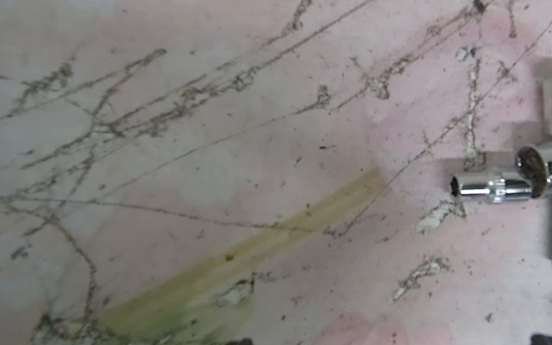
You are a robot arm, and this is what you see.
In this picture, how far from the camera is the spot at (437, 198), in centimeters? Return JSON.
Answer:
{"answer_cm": 13.1}
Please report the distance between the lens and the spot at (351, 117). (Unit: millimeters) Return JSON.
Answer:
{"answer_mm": 126}
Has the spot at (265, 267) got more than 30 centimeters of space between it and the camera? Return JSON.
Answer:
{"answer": false}
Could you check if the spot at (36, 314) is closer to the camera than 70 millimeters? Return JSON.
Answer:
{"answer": false}
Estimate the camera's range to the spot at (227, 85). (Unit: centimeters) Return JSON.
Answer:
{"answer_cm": 12.4}
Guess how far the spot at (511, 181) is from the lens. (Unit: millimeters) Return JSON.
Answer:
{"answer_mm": 123}
